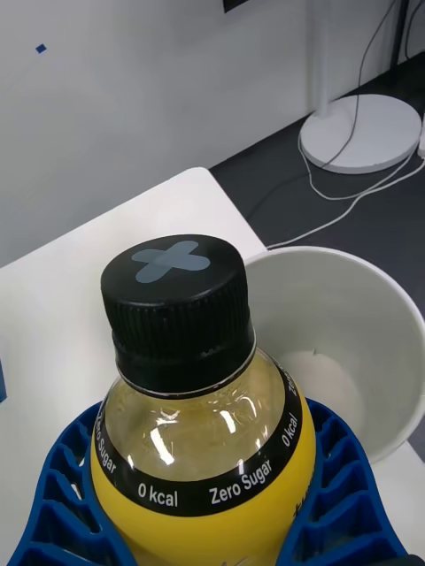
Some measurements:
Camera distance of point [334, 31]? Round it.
1.6 m
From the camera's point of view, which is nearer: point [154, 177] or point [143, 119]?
point [143, 119]
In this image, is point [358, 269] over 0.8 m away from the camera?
no
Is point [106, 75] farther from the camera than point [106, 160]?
no
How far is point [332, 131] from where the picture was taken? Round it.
1.8 m
